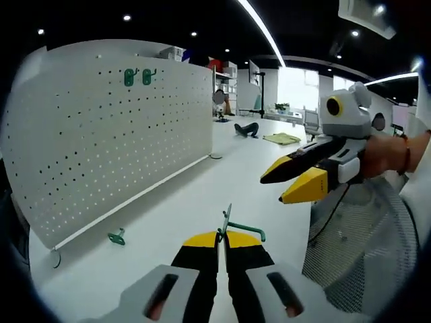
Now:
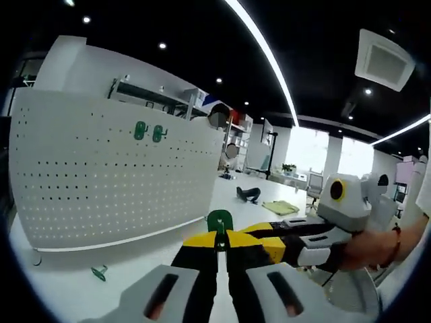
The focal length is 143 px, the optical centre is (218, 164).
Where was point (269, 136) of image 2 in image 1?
[256, 76]
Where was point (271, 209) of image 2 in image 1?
[272, 141]
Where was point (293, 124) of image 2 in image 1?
[280, 65]
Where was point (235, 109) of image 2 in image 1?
[216, 58]
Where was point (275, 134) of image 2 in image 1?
[262, 74]
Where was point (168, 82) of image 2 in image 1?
[142, 48]
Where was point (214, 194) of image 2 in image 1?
[213, 135]
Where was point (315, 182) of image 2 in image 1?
[311, 119]
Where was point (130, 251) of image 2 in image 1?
[144, 204]
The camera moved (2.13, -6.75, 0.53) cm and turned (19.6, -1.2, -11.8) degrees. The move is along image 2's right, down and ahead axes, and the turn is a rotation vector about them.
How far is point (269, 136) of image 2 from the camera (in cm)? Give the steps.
Match in image 1: (256, 76)
Lens distortion: too large to triangulate
Estimated depth ≈ 220.1 cm
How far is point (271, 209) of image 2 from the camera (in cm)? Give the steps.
Match in image 1: (272, 141)
Lens distortion: small
Corrected for the turn = (272, 141) rotated by (-19.6, 1.2, 11.8) degrees = (275, 202)
Parallax in y = 202 - 209 = -7 px, too small to triangulate
Estimated depth ≈ 80.9 cm
